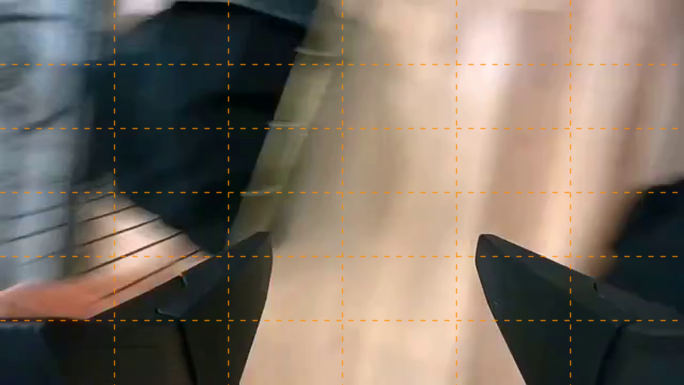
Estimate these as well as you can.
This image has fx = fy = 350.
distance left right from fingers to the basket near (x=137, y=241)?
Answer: Left 0.193 m.
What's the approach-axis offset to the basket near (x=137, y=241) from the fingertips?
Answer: Around 0.173 m.
